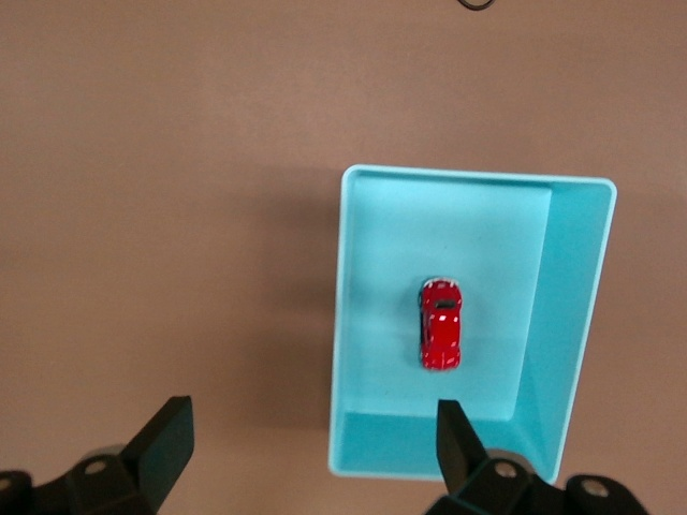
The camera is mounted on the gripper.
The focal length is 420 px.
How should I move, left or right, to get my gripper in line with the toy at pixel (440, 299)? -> Right.
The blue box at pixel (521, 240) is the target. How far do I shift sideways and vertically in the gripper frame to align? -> 21.3 cm to the right / 4.4 cm up.
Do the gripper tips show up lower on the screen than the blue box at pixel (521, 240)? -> Yes.
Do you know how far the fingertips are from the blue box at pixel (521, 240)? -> Around 38.2 cm.
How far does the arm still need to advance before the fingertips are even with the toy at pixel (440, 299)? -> Around 29.0 cm.
